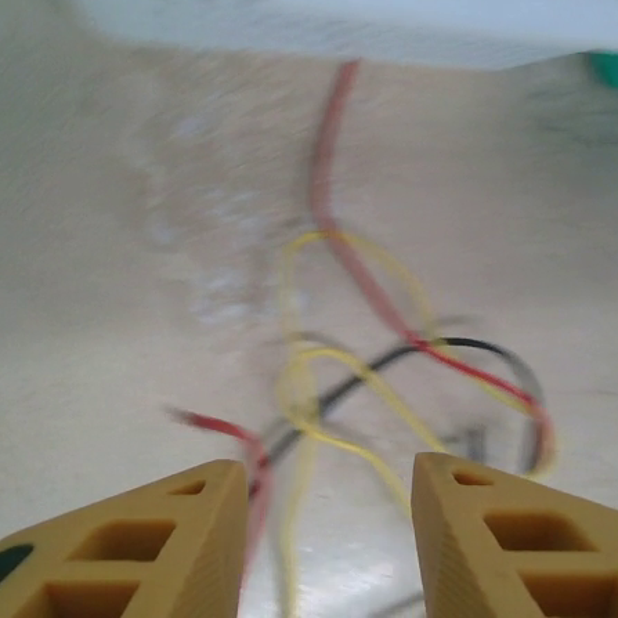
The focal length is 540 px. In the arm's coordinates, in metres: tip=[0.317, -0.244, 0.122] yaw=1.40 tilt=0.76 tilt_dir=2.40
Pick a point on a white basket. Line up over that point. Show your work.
White basket: pixel (472, 10)
Going straight down, the gripper lands at: (187, 424)
Error right in the image: about 0.036 m
Error up in the image: about 0.101 m
Image right, in the arm's axes = (cos(yaw), sin(yaw)) = (cos(1.40), sin(1.40)) = (0.170, 0.985)
Image up, in the arm's axes = (-sin(yaw), cos(yaw)) = (-0.985, 0.170)
Move = error right * image right + error up * image up = 0.036 * (0.170, 0.985) + 0.101 * (-0.985, 0.170) = (-0.093, 0.053) m
Goal = tip + move = (0.317, -0.244) + (-0.093, 0.053) = (0.224, -0.191) m
Distance to move = sqrt((-0.093)^2 + 0.053^2) = 0.107 m
Lined up to begin with (within 0.02 m)? 0.107 >= 0.02, so no
